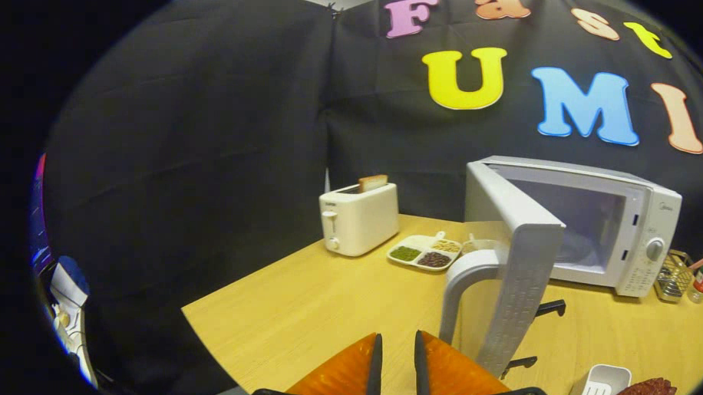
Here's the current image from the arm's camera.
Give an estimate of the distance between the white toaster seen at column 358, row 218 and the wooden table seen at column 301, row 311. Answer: roughly 0.261m
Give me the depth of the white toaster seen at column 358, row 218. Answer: roughly 0.556m
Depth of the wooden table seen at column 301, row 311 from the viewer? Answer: roughly 0.395m
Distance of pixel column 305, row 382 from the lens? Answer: roughly 0.075m
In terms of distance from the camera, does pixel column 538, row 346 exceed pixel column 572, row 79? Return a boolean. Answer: false
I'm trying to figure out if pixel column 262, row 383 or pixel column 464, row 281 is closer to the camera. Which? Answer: pixel column 464, row 281
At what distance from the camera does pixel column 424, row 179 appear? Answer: roughly 0.891m
